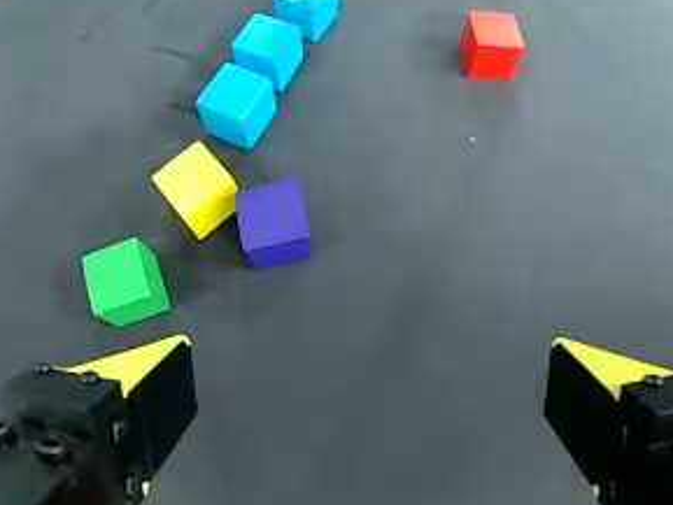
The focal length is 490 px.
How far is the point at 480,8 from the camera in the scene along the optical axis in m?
0.300

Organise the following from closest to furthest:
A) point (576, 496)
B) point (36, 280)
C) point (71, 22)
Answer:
point (576, 496)
point (36, 280)
point (71, 22)

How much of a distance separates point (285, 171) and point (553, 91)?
0.573 ft

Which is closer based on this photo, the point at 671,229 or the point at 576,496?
the point at 576,496

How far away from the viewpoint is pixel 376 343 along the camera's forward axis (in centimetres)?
22.8

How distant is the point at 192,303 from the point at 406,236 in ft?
0.367

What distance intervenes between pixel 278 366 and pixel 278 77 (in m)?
0.155

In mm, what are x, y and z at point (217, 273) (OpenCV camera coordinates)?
(-59, 11, 240)

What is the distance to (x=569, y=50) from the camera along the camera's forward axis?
0.288 meters

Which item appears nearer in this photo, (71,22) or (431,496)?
(431,496)

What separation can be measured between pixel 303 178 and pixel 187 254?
73 millimetres

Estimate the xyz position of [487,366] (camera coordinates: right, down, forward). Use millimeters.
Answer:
(71, 56, 223)

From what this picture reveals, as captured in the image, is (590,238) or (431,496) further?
(590,238)

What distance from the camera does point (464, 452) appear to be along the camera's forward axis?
0.210 metres

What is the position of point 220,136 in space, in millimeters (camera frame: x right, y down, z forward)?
(-64, -62, 258)

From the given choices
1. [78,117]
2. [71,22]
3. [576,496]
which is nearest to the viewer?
[576,496]

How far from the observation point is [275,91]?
275 millimetres

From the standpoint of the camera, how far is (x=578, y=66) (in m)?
0.283

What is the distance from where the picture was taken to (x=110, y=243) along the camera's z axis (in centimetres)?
24.4

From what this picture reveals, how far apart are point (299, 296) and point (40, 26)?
29.1cm

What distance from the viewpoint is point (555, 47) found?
0.289 m

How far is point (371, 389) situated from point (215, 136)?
157mm

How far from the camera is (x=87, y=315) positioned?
0.232m
